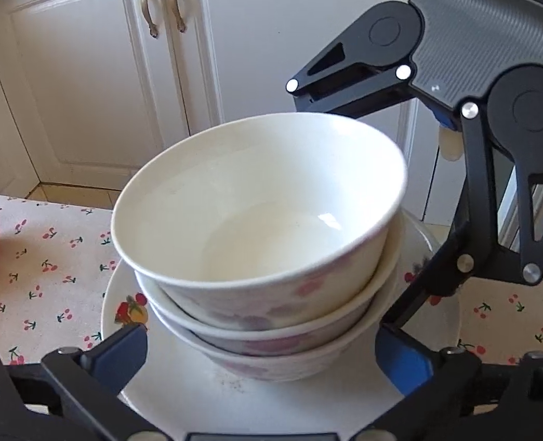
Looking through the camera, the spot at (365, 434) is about 6 cm away.
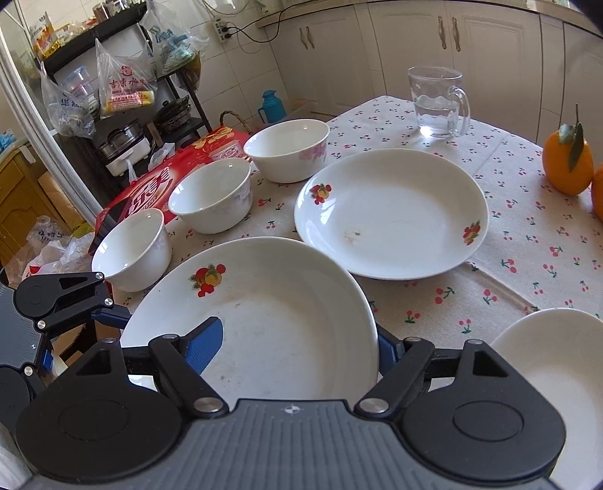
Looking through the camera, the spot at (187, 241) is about 34 cm away.
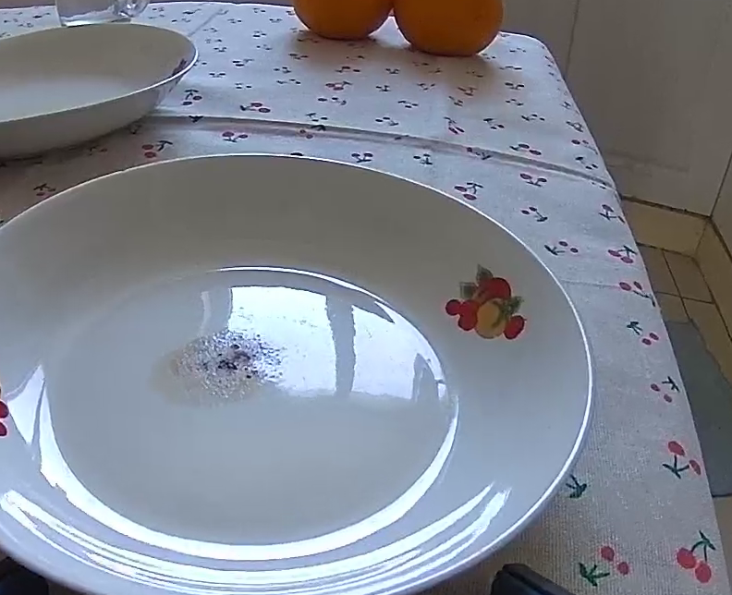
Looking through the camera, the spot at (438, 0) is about 48 cm away.
